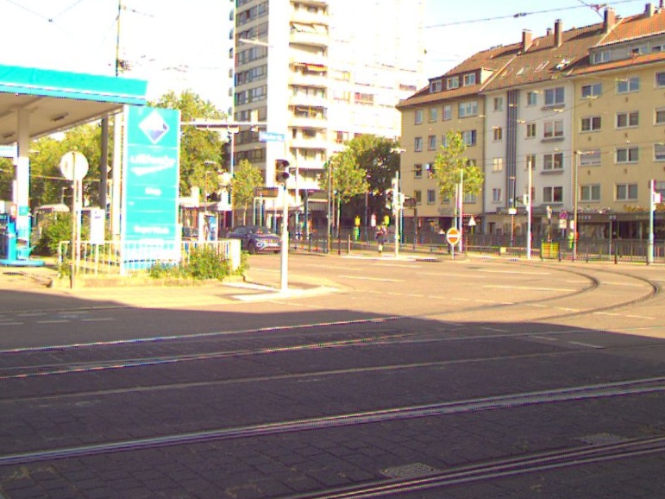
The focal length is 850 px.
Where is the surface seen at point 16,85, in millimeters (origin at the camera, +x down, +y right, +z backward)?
(-4165, -8352, -21714)

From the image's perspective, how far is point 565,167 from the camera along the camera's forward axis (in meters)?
74.6

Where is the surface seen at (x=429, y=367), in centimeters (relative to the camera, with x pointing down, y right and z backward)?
(105, 88, -802)

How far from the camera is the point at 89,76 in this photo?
22787mm

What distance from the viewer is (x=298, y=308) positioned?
13485 millimetres

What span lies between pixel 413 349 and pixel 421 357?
71cm

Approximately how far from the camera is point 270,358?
8282 mm

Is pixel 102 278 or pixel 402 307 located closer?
pixel 402 307

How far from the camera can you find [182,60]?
31.4 m

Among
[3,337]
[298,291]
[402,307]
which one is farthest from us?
[298,291]

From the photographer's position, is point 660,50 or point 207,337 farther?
point 660,50

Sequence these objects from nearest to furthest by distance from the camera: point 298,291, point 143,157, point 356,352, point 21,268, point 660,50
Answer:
point 356,352 < point 298,291 < point 143,157 < point 21,268 < point 660,50

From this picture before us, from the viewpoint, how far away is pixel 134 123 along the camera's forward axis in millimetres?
19293

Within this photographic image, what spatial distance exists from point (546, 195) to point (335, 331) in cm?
6865

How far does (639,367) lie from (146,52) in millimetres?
24635

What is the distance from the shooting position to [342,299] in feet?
50.6

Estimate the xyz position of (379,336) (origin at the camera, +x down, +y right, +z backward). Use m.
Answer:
(0.98, 0.53, -10.20)

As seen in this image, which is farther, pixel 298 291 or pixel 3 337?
pixel 298 291

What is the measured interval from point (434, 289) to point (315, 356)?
9.78 meters

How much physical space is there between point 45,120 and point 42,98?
5.56 meters

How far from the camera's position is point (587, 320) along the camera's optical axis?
12.6 metres

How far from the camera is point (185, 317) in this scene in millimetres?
12028

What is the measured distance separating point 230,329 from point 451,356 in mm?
2983
